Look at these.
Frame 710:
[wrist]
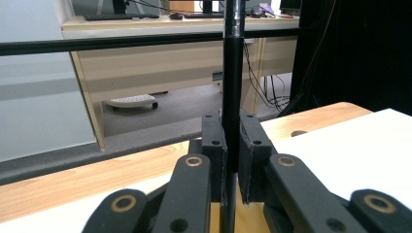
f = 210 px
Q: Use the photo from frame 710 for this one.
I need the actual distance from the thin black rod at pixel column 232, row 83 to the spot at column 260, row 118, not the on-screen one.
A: approx. 176 centimetres
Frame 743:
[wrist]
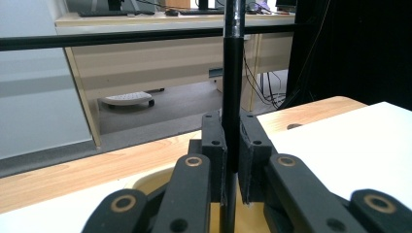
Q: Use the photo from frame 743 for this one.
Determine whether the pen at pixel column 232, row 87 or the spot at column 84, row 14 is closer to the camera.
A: the pen at pixel column 232, row 87
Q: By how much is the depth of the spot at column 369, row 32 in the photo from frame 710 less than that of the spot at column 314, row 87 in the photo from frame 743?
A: 21 centimetres
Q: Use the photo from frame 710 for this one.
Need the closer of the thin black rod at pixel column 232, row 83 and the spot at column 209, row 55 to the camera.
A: the thin black rod at pixel column 232, row 83
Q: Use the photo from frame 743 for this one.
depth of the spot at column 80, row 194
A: approx. 26 centimetres
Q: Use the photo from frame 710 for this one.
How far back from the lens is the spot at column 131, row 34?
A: approx. 111 centimetres
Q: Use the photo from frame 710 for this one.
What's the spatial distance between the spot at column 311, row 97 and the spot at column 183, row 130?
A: approx. 93 centimetres
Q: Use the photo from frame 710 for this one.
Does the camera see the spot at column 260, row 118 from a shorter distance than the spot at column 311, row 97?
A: no
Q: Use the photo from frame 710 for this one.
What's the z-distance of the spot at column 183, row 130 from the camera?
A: approx. 158 centimetres
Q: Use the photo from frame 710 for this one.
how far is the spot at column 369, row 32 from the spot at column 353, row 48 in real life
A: approx. 11 centimetres
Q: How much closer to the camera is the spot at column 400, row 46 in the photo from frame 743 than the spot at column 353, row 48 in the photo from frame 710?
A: 27 centimetres
